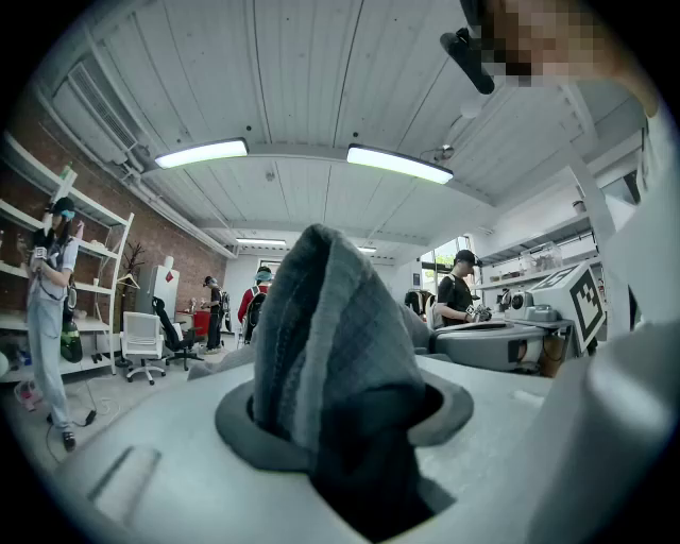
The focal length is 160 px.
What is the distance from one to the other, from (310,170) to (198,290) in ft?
12.94

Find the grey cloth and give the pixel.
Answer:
(329,341)

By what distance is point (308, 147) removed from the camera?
150.3 cm

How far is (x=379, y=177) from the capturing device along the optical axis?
2.02m

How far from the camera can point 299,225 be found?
3357mm

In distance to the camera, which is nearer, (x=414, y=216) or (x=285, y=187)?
(x=285, y=187)

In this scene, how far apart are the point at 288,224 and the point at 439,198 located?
9.718 feet

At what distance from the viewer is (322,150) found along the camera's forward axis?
1520 mm

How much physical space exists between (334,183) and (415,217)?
177.3cm

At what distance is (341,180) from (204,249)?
3883mm

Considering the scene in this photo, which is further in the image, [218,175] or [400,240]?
[400,240]

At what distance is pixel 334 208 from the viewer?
9.292ft

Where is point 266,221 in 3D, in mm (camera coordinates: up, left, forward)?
(1116, 1665, 3243)

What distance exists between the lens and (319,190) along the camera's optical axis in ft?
7.69

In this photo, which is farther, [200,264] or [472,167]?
[200,264]

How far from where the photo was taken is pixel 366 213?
2940mm

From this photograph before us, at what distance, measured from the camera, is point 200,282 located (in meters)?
3.34

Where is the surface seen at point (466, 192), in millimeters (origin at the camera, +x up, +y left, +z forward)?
(1171, -1836, 1865)
